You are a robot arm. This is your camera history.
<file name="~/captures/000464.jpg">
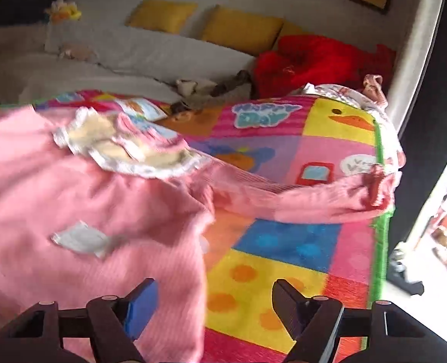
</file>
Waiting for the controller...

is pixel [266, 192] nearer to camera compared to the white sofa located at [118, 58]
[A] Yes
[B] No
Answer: A
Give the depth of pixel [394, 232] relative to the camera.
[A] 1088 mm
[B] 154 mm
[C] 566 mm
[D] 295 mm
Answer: A
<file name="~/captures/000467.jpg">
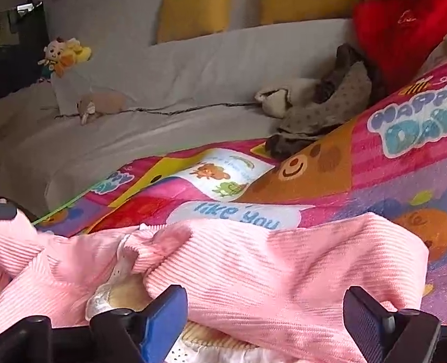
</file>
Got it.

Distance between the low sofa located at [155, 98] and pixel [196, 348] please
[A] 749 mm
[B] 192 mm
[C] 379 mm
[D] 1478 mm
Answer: D
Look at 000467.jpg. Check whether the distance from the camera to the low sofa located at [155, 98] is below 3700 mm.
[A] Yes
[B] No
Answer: A
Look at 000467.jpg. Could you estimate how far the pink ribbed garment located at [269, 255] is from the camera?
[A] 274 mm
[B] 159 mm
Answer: A
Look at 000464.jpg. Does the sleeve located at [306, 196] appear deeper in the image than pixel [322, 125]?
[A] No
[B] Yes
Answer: A
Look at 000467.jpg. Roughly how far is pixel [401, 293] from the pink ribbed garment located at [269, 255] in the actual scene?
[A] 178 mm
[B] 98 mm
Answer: B
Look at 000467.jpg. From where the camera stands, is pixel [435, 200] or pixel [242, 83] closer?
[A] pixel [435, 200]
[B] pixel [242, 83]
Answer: A
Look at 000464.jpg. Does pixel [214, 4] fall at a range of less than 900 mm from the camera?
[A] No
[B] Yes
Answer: A
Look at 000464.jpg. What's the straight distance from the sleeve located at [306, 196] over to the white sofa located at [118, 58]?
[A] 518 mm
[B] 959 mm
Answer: B
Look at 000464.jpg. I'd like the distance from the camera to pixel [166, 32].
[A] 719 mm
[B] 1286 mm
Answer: B
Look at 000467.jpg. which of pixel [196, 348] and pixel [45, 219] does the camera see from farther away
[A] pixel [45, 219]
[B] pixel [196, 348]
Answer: A
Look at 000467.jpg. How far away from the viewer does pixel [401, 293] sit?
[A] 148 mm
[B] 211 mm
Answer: B
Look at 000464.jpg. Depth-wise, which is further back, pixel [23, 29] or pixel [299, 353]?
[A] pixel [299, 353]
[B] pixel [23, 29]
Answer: B
